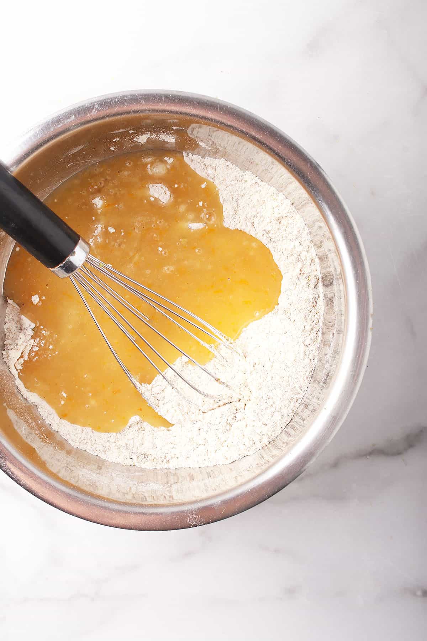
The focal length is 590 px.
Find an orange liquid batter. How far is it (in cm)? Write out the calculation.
Position in the image: (146, 259)
Opposite edges: (47, 401), (212, 184)
Span in pixels = sqrt((212 - 47)**2 + (401 - 184)**2) = 273 px
Physical span ~ 15.5 cm
Distance = focal length * physical span / span in pixels = 590 * 15.5 / 273 = 33.5 cm
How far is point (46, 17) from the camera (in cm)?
33.9
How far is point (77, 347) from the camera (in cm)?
33.5
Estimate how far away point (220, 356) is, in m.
0.335
